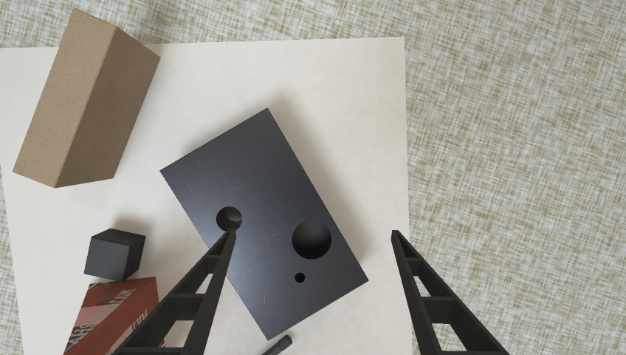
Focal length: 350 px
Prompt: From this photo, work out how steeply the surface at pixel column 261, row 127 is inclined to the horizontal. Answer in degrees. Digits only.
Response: 0

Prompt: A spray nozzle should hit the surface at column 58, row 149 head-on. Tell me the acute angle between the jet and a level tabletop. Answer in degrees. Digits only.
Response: 90

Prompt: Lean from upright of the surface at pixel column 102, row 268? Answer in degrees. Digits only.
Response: 90

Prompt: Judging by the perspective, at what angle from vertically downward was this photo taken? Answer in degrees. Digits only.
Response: 6

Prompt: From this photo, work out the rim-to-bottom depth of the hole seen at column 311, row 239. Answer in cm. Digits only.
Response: 3

